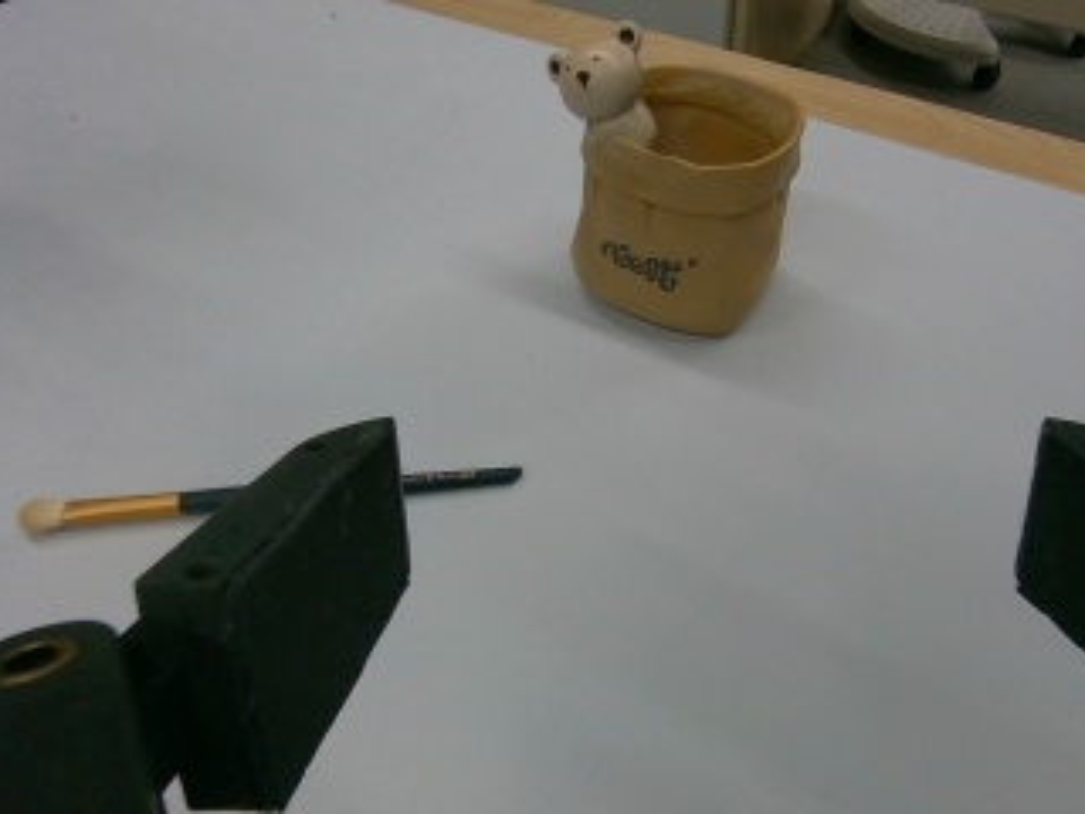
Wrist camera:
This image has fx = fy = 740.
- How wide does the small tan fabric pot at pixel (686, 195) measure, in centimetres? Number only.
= 7.1
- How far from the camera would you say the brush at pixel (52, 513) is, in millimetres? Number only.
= 230
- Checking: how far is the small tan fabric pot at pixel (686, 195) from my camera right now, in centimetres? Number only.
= 24.3
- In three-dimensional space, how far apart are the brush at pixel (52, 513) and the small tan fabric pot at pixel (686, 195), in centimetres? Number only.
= 22.6
